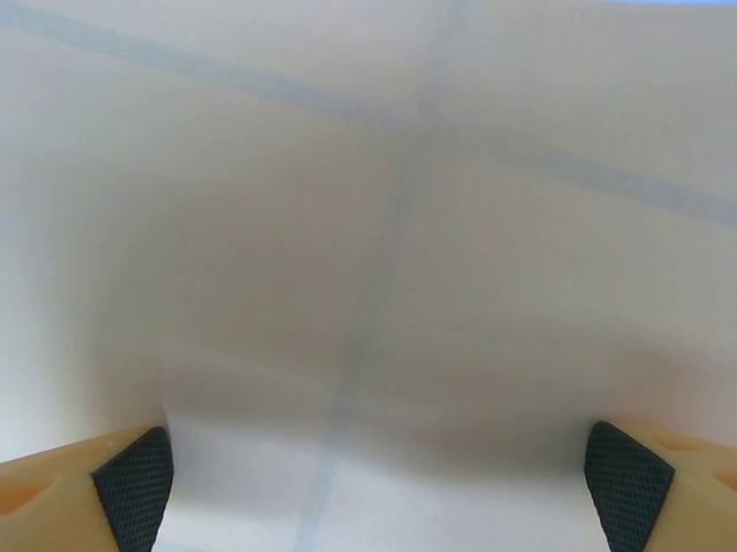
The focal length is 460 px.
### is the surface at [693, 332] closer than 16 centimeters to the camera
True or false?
true

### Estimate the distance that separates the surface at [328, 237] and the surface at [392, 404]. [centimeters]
3.6 centimeters

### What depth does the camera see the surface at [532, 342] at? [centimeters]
8.7 centimeters

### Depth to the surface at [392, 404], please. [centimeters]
9.1 centimeters

